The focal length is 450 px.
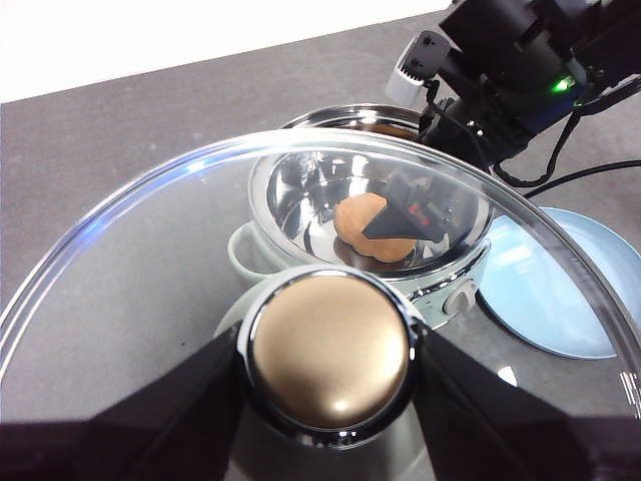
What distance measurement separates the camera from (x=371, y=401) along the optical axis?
3.87 inches

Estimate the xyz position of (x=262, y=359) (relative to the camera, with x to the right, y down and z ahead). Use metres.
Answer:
(-0.015, 0.027, 0.103)

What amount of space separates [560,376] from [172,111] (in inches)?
25.45

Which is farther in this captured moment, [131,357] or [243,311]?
[131,357]

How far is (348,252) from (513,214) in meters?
0.23

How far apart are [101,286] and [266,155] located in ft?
1.36

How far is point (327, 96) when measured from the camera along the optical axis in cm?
74.7

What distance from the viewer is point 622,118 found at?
712 millimetres

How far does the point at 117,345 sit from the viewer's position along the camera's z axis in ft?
1.56

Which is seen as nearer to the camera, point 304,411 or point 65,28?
point 304,411

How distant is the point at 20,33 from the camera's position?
2.180ft

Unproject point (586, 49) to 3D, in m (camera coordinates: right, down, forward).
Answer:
(0.161, -0.119, 0.284)

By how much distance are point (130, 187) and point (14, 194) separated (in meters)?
0.57

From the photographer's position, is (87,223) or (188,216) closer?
(87,223)

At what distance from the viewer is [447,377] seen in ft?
0.31

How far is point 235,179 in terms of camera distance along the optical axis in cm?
62.6

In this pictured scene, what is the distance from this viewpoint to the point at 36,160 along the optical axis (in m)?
0.65

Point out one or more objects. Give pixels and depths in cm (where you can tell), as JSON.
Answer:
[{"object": "plate", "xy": [561, 300], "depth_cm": 50.4}, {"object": "steamer", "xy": [441, 291], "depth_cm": 39.8}, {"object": "glass lid", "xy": [130, 272]}, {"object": "potato", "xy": [361, 219], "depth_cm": 39.3}]
